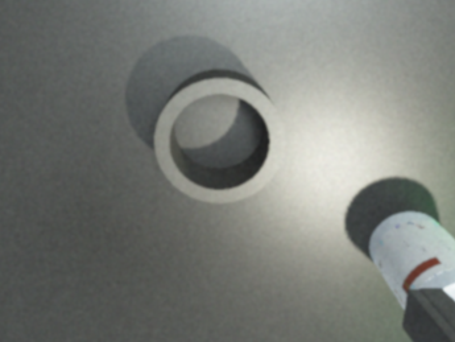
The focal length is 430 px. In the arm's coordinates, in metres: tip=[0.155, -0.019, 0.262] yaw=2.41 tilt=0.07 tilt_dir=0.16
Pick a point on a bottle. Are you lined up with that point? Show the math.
Bottle: at (449, 267)
Going straight down, the gripper lands at: (206, 94)
Gap right in the picture ≈ 0.175 m
Gap up in the picture ≈ -0.114 m
Picture right, in the arm's axes = (cos(yaw), sin(yaw)) = (cos(2.41), sin(2.41)) = (-0.744, 0.668)
Picture up, in the arm's axes = (-sin(yaw), cos(yaw)) = (-0.668, -0.744)
Move = gap right × picture right + gap up × picture up = 0.175 × (-0.744, 0.668) + (-0.114) × (-0.668, -0.744) = (-0.054, 0.202) m
Target = tip + move = (0.155, -0.019) + (-0.054, 0.202) = (0.101, 0.183) m
Length of the move = √((-0.054)² + 0.202²) = 0.209 m
Lined up (within 0.02 m)? 0.209 ≥ 0.02, so no
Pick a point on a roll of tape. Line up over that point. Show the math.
Roll of tape: at (228, 177)
Going straight down, the gripper lands at: (206, 94)
Gap right in the picture ≈ 0.019 m
Gap up in the picture ≈ -0.074 m
Picture right, in the arm's axes = (cos(yaw), sin(yaw)) = (cos(2.41), sin(2.41)) = (-0.744, 0.668)
Picture up, in the arm's axes = (-sin(yaw), cos(yaw)) = (-0.668, -0.744)
Move = gap right × picture right + gap up × picture up = 0.019 × (-0.744, 0.668) + (-0.074) × (-0.668, -0.744) = (0.035, 0.068) m
Target = tip + move = (0.155, -0.019) + (0.035, 0.068) = (0.190, 0.049) m
Length of the move = √(0.035² + 0.068²) = 0.076 m
Lined up before the move (within 0.02 m)? 0.076 ≥ 0.02, so no
